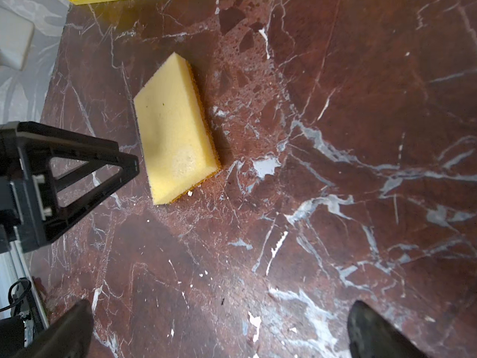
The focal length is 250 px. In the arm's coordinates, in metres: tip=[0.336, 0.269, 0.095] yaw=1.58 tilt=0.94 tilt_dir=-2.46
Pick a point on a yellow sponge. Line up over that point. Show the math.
Yellow sponge: at (177, 143)
Spot straight below the gripper: (303, 276)
Offset right in the image ≈ -0.092 m
Offset up in the image ≈ 0.094 m
Image right, in the arm's axes = (cos(yaw), sin(yaw)) = (cos(1.58), sin(1.58)) = (-0.009, 1.000)
Image up, in the arm's axes = (-sin(yaw), cos(yaw)) = (-1.000, -0.009)
Move = offset right × image right + offset up × image up = -0.092 × (-0.009, 1.000) + 0.094 × (-1.000, -0.009) = (-0.093, -0.093) m
New position = tip + move = (0.336, 0.269) + (-0.093, -0.093) = (0.243, 0.176) m
Distance to move = √((-0.093)² + (-0.093)²) = 0.132 m
Already lined up (within 0.02 m)? 0.132 ≥ 0.02, so no
